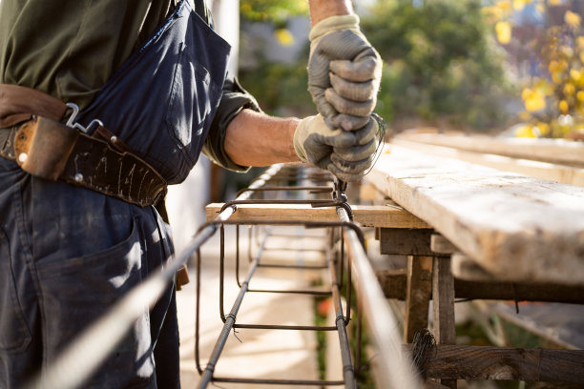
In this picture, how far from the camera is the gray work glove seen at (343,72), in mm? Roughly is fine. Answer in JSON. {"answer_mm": 1056}
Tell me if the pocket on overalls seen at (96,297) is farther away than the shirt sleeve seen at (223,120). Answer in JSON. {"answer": false}
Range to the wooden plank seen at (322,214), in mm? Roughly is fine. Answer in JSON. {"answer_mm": 1274}
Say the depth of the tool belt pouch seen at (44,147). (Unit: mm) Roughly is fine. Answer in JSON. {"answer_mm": 1080}
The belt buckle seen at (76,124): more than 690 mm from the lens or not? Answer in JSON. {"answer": true}
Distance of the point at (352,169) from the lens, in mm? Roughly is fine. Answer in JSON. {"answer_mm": 1160}
